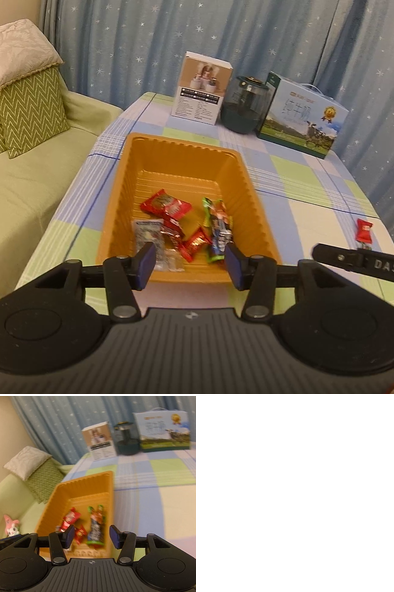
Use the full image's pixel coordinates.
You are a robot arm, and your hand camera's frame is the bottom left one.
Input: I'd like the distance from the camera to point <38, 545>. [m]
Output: 0.078 m
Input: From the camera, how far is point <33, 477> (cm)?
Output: 102.1 cm
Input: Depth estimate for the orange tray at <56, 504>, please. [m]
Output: 0.360 m
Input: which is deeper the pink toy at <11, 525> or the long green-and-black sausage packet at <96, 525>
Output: the pink toy
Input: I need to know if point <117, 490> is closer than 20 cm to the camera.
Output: no
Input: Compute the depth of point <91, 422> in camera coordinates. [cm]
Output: 81.7 cm
